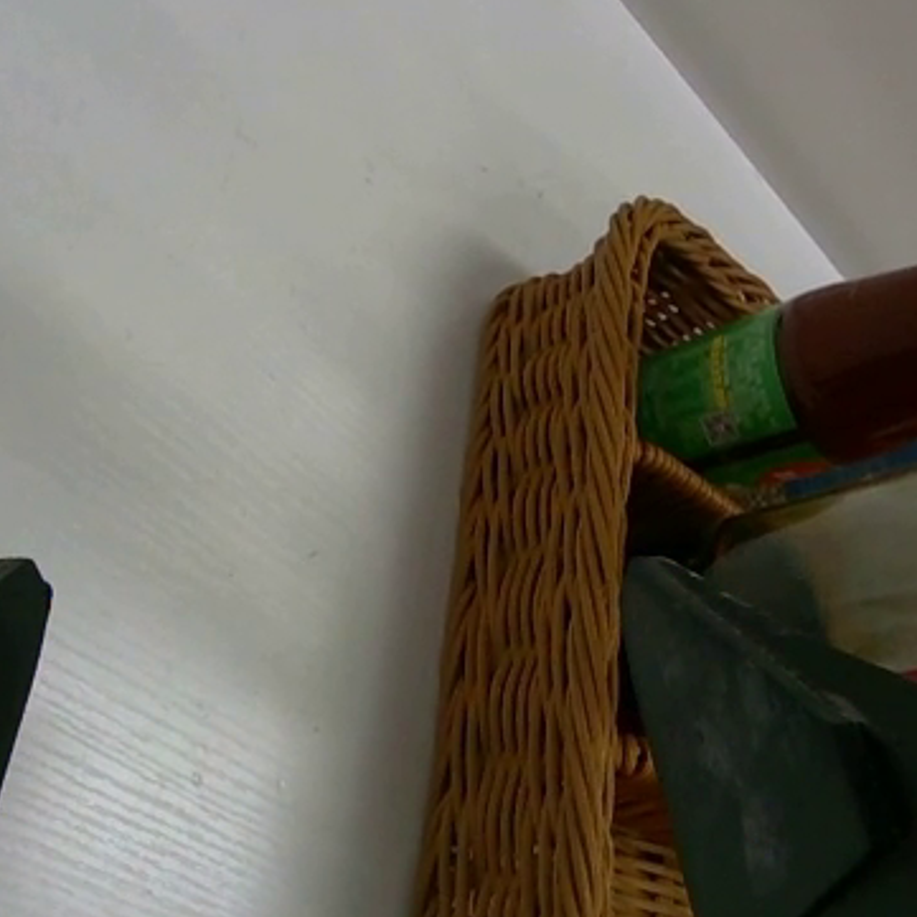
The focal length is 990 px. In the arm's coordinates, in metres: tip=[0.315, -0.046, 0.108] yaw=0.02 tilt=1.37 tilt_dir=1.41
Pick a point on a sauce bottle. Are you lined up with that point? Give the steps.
Sauce bottle: at (849, 369)
Going straight down, the gripper lands at: (53, 683)
Offset right in the picture ≈ 0.164 m
Offset up in the picture ≈ 0.090 m
Picture right, in the arm's axes = (cos(yaw), sin(yaw)) = (cos(0.02), sin(0.02)) = (1.000, 0.020)
Picture up, in the arm's axes = (-sin(yaw), cos(yaw)) = (-0.020, 1.000)
Move = offset right × picture right + offset up × picture up = 0.164 × (1.000, 0.020) + 0.090 × (-0.020, 1.000) = (0.162, 0.093) m
New position = tip + move = (0.315, -0.046) + (0.162, 0.093) = (0.477, 0.047) m
Length of the move = √(0.162² + 0.093²) = 0.187 m
Lined up (within 0.02 m)? 0.187 ≥ 0.02, so no
